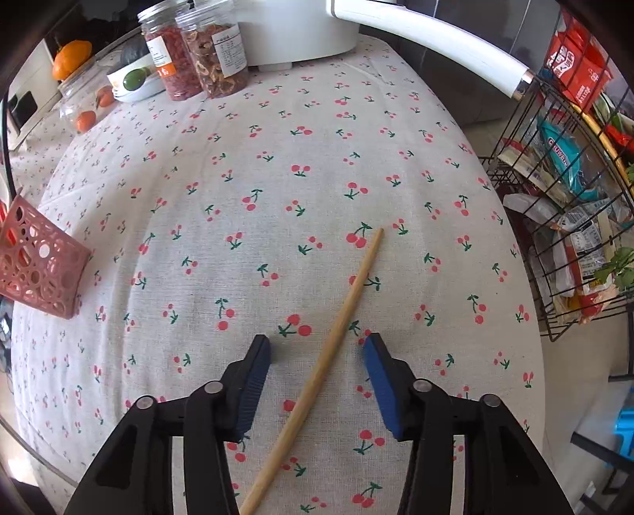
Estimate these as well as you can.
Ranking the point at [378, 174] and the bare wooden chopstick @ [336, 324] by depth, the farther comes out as the point at [378, 174].
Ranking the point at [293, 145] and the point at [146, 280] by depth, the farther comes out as the point at [293, 145].
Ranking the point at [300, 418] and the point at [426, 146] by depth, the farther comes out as the point at [426, 146].
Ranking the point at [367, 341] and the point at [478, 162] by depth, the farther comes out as the point at [478, 162].
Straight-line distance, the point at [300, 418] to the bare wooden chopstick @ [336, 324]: 5.4 cm.
